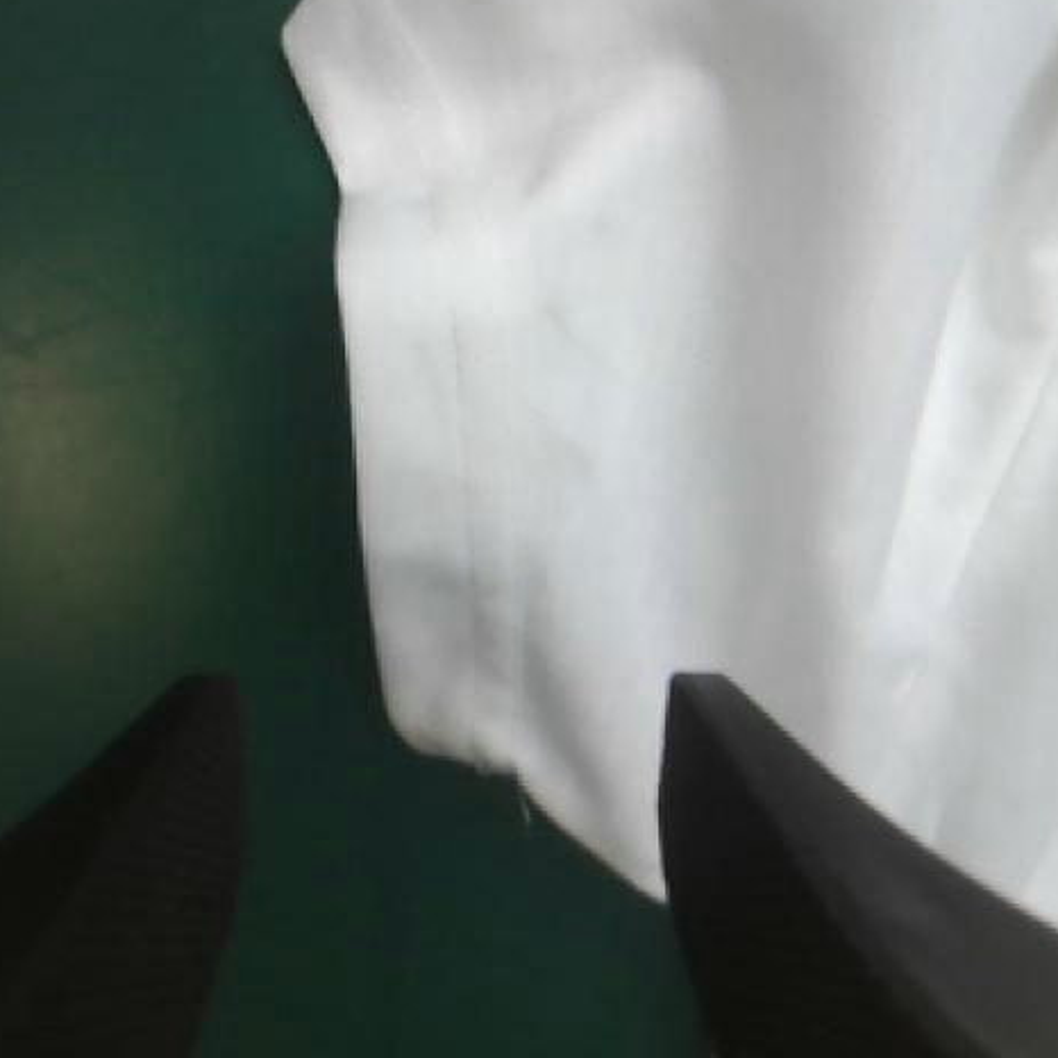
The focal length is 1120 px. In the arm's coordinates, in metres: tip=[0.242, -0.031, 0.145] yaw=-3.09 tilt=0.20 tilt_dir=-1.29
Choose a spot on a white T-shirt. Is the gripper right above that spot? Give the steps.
White T-shirt: pixel (761, 287)
Where the gripper would land: (473, 591)
Offset right in the image ≈ 0.046 m
Offset up in the image ≈ 0.047 m
Image right, in the arm's axes = (cos(yaw), sin(yaw)) = (cos(-3.09), sin(-3.09)) = (-0.999, -0.052)
Image up, in the arm's axes = (-sin(yaw), cos(yaw)) = (0.052, -0.999)
Move = offset right * image right + offset up * image up = 0.046 * (-0.999, -0.052) + 0.047 * (0.052, -0.999) = (-0.044, -0.049) m
New position = tip + move = (0.242, -0.031) + (-0.044, -0.049) = (0.198, -0.080) m
Distance to move = sqrt((-0.044)^2 + (-0.049)^2) = 0.066 m
Lined up (within 0.02 m)? 0.066 >= 0.02, so no
